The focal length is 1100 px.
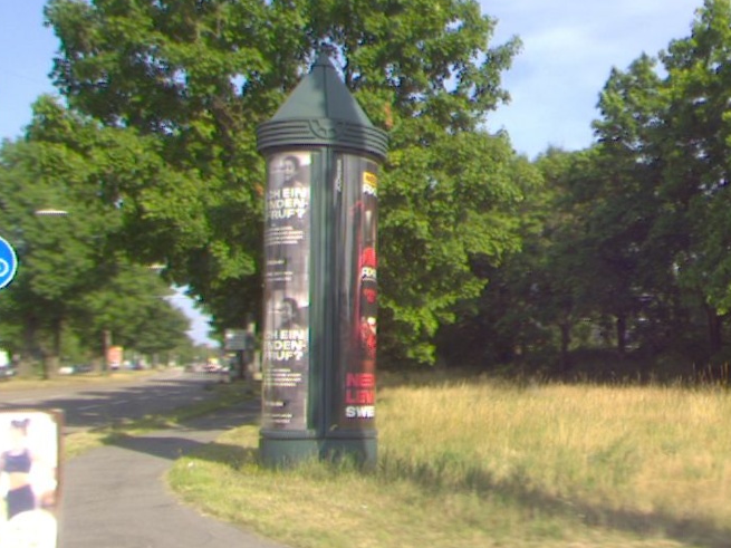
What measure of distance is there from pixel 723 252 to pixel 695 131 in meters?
4.13

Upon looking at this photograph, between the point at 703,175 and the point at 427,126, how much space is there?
16337 mm

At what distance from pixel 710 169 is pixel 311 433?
23.9 m

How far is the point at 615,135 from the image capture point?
131 feet

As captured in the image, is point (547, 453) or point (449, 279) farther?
point (449, 279)

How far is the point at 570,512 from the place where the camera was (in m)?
8.89

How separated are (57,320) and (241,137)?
186 feet

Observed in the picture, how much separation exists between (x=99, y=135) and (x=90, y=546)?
13991 mm

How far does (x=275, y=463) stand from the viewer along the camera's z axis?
1432cm

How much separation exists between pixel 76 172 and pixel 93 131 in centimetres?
88

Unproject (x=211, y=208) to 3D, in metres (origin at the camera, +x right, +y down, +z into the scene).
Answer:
(-2.67, -1.11, 21.03)

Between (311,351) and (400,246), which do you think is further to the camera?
(400,246)

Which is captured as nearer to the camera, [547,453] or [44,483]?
[44,483]

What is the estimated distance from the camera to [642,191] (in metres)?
38.1

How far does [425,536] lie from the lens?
356 inches

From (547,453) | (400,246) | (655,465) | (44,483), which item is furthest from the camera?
(400,246)

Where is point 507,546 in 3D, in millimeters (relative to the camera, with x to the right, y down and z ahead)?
(1098, 2043, 8426)

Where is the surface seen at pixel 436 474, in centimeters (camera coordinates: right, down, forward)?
(78, 210, 1192)

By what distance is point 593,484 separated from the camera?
1076cm

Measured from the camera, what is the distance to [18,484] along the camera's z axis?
5.73 m

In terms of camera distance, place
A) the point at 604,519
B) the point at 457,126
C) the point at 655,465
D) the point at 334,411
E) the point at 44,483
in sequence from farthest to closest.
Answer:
the point at 457,126 → the point at 334,411 → the point at 655,465 → the point at 604,519 → the point at 44,483

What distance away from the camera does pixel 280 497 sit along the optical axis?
39.2 ft

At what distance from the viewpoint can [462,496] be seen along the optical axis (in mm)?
10302
